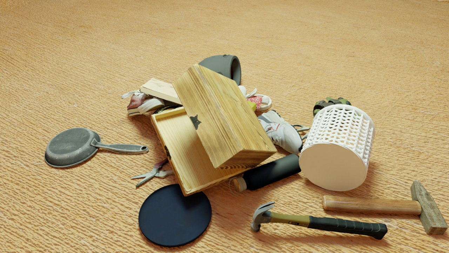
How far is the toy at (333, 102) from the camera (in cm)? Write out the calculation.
Edge pixels: (312, 113), (349, 101)
True size across the view ≈ 14.3 cm
Size in pixels = √((349 - 312)² + (113 - 101)²) = 39 px
Focal length ≈ 320 px
Distance = focal length · true size / size in pixels = 320 · 14.3 / 39 = 117.3 cm
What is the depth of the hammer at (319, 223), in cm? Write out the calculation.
Edge pixels: (252, 216), (385, 224)
True size across the view ≈ 33.6 cm
Size in pixels = √((385 - 252)² + (224 - 216)²) = 133 px
Distance = focal length · true size / size in pixels = 320 · 33.6 / 133 = 80.8 cm
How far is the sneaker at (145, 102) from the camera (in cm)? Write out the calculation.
Edge pixels: (127, 111), (162, 99)
True size across the view ≈ 13.4 cm
Size in pixels = √((162 - 127)² + (111 - 99)²) = 37 px
Distance = focal length · true size / size in pixels = 320 · 13.4 / 37 = 115.9 cm
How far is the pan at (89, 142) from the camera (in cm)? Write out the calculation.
Edge pixels: (47, 164), (146, 146)
True size across the view ≈ 34.1 cm
Size in pixels = √((146 - 47)² + (164 - 146)²) = 101 px
Distance = focal length · true size / size in pixels = 320 · 34.1 / 101 = 108.0 cm
